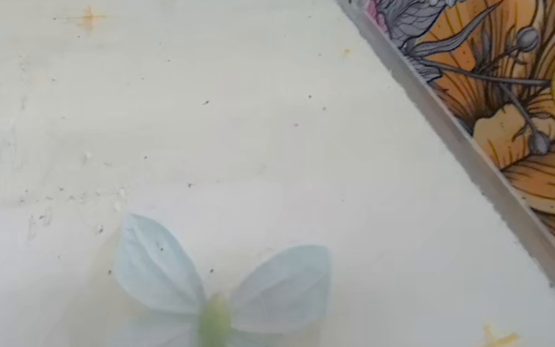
Prompt: How far away from the viewer does the spot at pixel (135, 120) sit, in m? Round it. Just the number.
Response: 0.27

Prompt: Looking at this photo, would you say the spot at pixel (224, 185) is nearer to the camera than the spot at pixel (396, 121)?
Response: Yes.

Prompt: Find the distance between the spot at pixel (307, 77) and the camera. Answer in m. Round it. Just the number.
Response: 0.33

